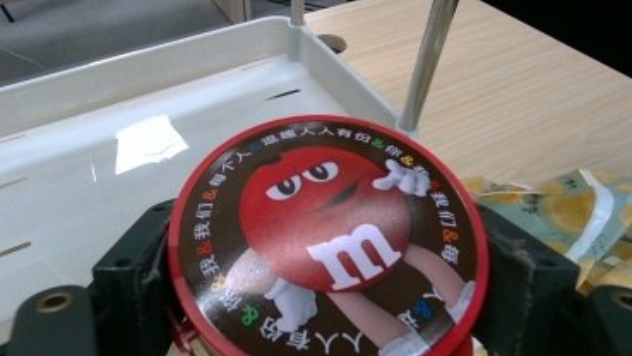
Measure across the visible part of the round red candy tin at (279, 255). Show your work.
True size ≈ 6.5 cm
Edge pixels: (168, 255), (485, 255)
Size in the image = 485 - 168 = 317 px
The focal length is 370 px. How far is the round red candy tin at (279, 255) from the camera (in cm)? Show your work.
Depth = focal length · true size / size in the image = 370 · 6.5 / 317 = 7.6 cm
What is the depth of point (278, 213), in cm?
8.2
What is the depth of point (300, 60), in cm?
36.0
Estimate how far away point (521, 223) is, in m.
0.26
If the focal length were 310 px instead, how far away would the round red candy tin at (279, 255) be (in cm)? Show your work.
Depth = focal length · true size / size in the image = 310 · 6.5 / 317 = 6.4 cm
